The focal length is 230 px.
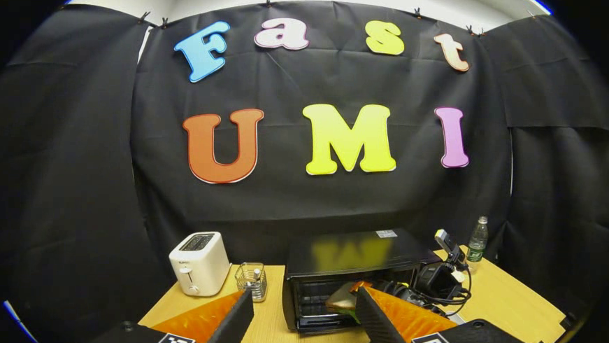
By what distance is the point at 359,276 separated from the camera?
0.344 m

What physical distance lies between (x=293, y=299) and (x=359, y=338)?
7.32 inches

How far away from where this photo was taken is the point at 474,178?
30.14 inches

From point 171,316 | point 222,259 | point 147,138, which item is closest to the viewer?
point 171,316

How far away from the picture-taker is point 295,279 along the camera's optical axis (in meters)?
0.341

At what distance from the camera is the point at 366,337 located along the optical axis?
33.2cm

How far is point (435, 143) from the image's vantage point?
0.765 m

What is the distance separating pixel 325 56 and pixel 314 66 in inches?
2.83

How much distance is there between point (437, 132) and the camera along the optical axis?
0.767 m

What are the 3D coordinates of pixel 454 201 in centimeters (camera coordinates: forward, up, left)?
(76.3, -12.3, -61.6)

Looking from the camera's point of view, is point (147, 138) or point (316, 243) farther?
point (147, 138)

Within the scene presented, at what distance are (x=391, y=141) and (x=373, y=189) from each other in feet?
0.719

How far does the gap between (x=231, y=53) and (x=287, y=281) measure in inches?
36.34

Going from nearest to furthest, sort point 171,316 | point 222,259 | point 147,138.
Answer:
point 171,316 → point 222,259 → point 147,138

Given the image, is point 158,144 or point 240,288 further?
point 158,144

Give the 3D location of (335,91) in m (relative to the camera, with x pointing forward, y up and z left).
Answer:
(0.797, 0.349, -0.117)

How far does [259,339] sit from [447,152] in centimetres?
93.3

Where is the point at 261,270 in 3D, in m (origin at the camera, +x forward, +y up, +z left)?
(0.555, -0.308, 0.121)

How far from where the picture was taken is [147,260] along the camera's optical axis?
0.655m

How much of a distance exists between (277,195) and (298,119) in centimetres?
31.5

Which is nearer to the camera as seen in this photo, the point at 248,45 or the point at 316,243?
the point at 316,243

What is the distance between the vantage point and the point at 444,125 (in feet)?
2.490

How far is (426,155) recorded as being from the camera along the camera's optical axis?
2.515 ft
